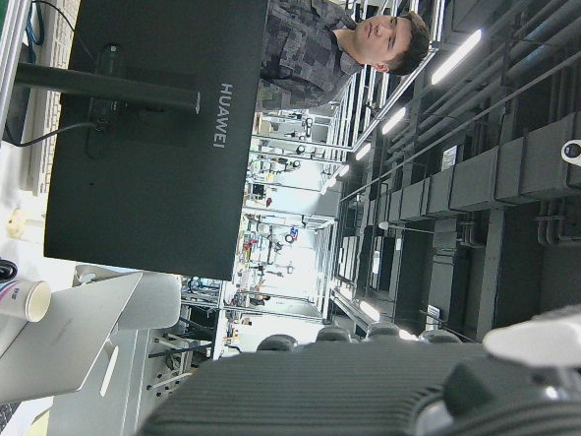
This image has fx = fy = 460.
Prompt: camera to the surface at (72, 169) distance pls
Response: 73.7 centimeters

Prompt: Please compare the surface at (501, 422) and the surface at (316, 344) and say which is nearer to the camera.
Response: the surface at (501, 422)

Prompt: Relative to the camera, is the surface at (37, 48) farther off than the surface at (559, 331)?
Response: yes

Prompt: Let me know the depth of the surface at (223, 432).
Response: 8.2 centimeters

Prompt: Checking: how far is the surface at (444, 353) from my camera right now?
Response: 10.6 centimeters

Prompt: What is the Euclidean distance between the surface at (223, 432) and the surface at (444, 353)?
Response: 5.4 centimeters

